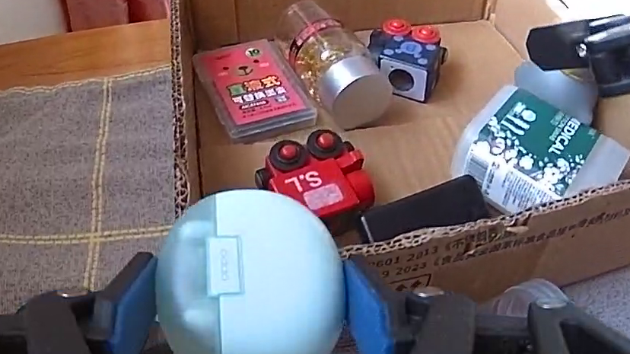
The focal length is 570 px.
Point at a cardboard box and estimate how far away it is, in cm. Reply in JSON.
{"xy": [485, 3], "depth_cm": 43.2}
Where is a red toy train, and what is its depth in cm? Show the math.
Pixel: (324, 174)
Edges: (273, 145), (372, 205)
Apparent span = √((372 - 273)² + (205 - 145)²) = 116 px
True span ≈ 5.8 cm
Distance = focal length · true span / apparent span = 570 · 5.8 / 116 = 28.5 cm
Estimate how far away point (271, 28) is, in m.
0.422
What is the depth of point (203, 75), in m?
0.378
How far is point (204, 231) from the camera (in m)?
0.141
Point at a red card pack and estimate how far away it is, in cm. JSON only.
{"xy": [252, 85], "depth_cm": 36.7}
